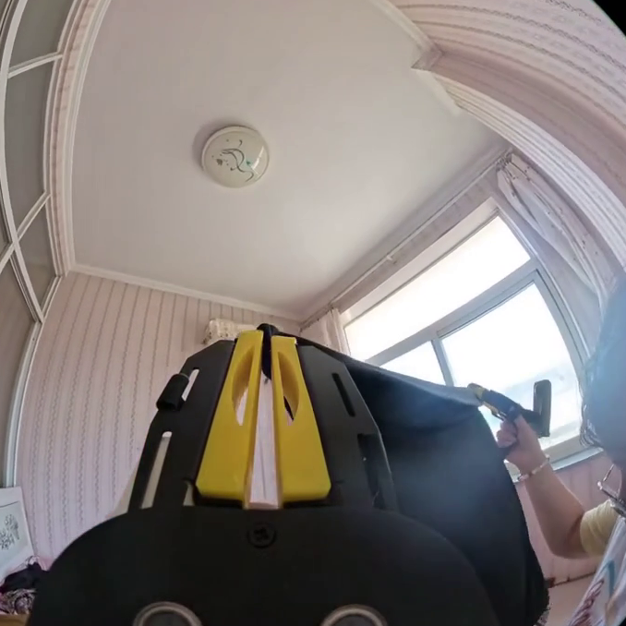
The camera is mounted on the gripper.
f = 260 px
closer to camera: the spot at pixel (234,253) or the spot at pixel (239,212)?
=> the spot at pixel (239,212)
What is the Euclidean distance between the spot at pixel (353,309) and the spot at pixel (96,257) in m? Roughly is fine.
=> around 3.0 m
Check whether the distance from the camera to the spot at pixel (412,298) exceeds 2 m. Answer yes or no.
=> yes
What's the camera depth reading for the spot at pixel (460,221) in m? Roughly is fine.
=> around 2.5 m
